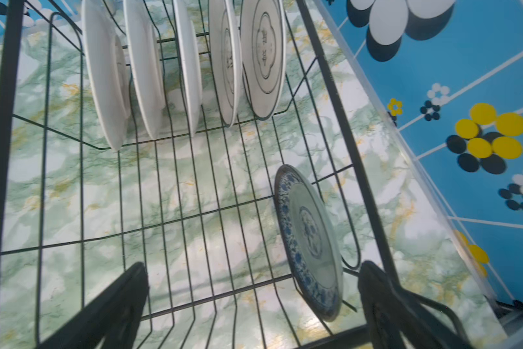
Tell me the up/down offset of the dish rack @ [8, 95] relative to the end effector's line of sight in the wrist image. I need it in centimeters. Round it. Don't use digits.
Four centimetres up.
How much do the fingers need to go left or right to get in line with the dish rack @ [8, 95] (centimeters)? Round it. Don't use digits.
Twenty-two centimetres left.
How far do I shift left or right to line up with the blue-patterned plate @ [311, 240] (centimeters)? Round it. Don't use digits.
Seven centimetres right.
